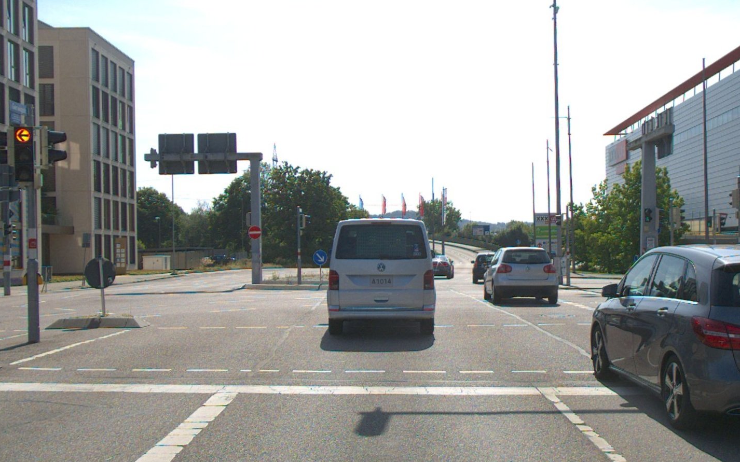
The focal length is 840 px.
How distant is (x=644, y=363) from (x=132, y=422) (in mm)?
4774

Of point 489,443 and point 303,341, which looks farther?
point 303,341

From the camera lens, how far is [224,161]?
1539 inches

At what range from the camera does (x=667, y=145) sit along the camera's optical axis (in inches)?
1296

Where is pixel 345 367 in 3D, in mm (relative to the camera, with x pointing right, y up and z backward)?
(-310, -1671, -10773)

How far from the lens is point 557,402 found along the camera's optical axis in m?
8.20

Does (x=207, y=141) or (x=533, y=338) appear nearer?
(x=533, y=338)

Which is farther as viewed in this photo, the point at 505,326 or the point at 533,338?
the point at 505,326

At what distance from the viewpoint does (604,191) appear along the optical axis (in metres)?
73.8

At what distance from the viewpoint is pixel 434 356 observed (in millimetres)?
11751

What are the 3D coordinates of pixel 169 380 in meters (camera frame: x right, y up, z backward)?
(-2.27, -1.62, -9.59)

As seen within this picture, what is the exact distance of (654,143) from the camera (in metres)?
34.1

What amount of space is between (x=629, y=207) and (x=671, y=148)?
93.7ft

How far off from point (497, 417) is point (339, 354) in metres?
4.60

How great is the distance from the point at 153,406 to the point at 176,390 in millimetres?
766

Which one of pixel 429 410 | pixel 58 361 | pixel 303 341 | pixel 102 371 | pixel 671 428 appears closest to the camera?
pixel 671 428

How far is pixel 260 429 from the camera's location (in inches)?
277

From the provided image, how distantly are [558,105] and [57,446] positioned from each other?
120ft

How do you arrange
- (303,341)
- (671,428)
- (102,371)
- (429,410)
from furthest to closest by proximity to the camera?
(303,341), (102,371), (429,410), (671,428)

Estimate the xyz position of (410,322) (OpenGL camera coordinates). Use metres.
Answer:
(0.65, -1.42, -13.53)

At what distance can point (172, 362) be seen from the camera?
36.5 ft

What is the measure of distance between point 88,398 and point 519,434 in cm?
429

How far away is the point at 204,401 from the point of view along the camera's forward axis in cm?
827
